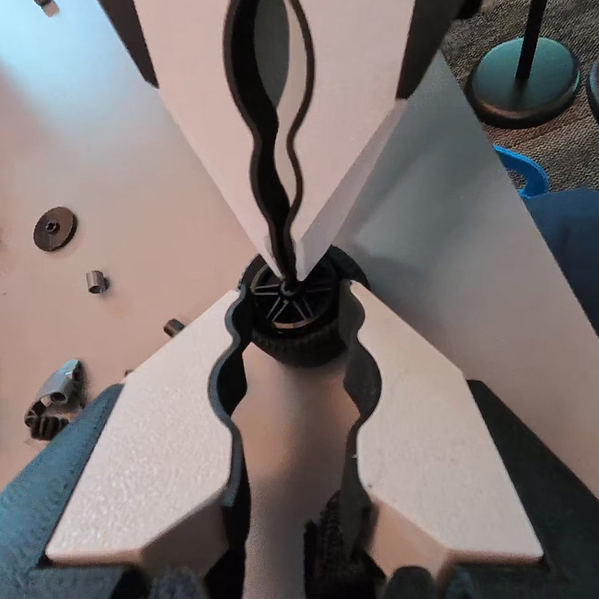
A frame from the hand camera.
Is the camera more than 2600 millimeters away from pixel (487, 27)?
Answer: Nope.
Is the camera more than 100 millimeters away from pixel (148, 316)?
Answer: Yep.
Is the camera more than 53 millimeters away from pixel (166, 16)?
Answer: Yep.
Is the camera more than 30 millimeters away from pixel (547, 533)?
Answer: Yep.
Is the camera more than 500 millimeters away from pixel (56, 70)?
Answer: Nope.
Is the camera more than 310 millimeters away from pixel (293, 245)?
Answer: Nope.
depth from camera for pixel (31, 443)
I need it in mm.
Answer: 183
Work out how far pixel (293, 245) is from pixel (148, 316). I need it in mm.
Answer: 90
